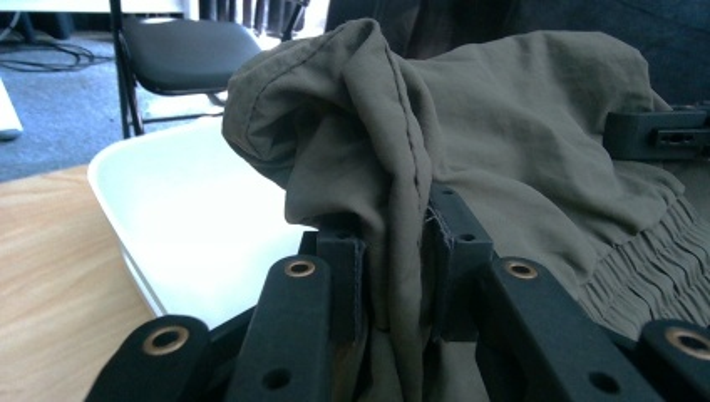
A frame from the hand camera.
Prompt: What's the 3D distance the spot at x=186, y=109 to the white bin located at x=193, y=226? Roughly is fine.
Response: Best guess: 1.37 meters.

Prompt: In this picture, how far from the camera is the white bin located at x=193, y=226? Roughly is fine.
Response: Roughly 0.32 meters from the viewpoint.

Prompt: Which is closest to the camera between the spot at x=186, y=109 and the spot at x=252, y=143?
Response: It looks like the spot at x=252, y=143 is nearer.

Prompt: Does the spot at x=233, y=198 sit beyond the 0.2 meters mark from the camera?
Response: Yes

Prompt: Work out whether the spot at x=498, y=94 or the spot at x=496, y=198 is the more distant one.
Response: I'd go with the spot at x=498, y=94.

